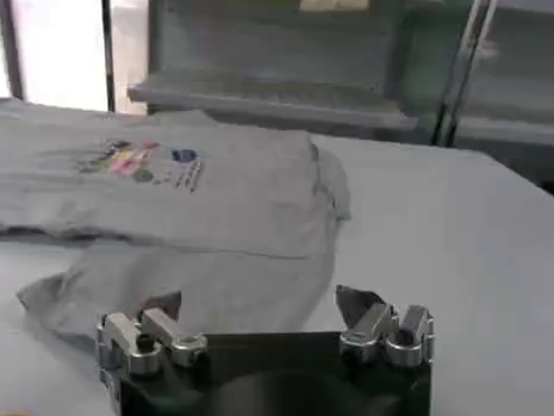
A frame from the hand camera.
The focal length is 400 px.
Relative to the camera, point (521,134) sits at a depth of 1.29 m.
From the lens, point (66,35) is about 1.65 m away.
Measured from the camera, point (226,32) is 1.46 m away.
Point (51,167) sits 0.44 m from the camera.
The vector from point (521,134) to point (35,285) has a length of 1.43 m.
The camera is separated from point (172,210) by 0.39 m.
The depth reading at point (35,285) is 0.25 m.
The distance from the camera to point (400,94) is 1.54 m.
